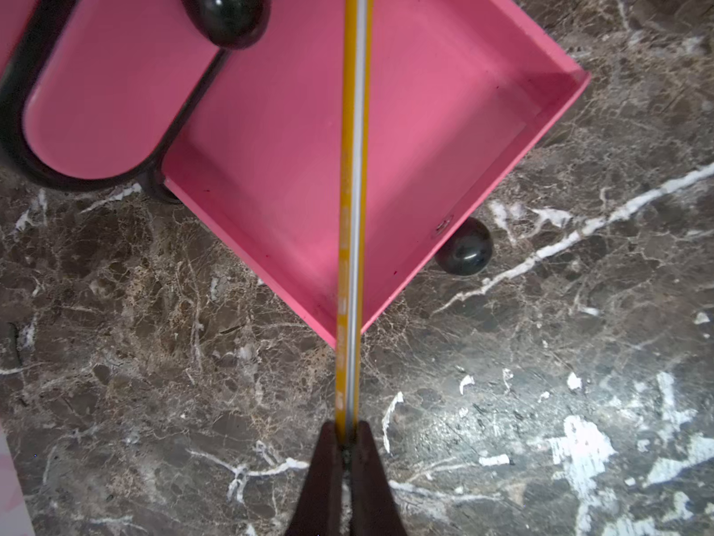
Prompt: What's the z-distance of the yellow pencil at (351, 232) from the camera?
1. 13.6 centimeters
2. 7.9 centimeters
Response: 2

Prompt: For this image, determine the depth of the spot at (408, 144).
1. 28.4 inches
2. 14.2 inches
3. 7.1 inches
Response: 3

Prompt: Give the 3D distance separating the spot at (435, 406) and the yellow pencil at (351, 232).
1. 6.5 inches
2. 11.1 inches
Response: 1

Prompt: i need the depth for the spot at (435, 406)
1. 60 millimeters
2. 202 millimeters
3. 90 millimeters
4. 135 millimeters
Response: 2

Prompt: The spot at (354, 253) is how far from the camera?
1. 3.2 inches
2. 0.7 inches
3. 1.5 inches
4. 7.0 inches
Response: 1

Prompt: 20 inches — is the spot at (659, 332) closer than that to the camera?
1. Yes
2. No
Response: 1

